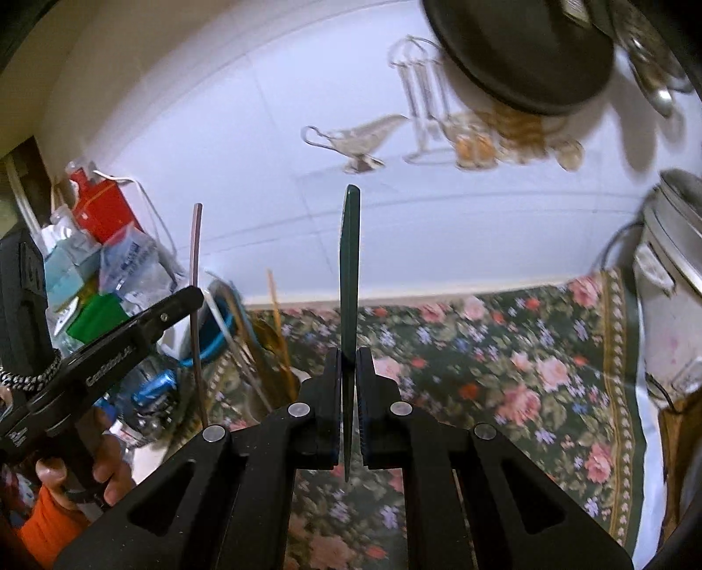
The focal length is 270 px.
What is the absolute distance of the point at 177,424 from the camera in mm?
386

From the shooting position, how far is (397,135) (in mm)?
283

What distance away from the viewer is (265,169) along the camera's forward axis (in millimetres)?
352

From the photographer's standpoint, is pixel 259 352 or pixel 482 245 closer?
pixel 259 352

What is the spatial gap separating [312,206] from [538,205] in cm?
32.4

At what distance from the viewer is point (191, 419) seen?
1.334 ft

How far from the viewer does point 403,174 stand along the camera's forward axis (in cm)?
31.6

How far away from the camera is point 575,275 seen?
0.33 meters

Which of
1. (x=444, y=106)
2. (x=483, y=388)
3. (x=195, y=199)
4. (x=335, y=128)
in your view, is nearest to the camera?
(x=444, y=106)

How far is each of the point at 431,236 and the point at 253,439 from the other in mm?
359

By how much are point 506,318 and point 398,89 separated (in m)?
0.36

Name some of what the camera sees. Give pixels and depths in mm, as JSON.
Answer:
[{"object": "floral tablecloth", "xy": [483, 360], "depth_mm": 350}]

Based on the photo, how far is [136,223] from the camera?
18.59 inches

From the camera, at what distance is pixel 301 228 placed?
411 millimetres

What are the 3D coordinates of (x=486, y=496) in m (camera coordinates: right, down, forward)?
(0.034, 0.049, 0.044)

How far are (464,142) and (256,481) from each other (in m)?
0.35

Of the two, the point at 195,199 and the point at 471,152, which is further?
the point at 195,199

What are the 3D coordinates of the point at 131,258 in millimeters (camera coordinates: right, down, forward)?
(-406, -62, 403)
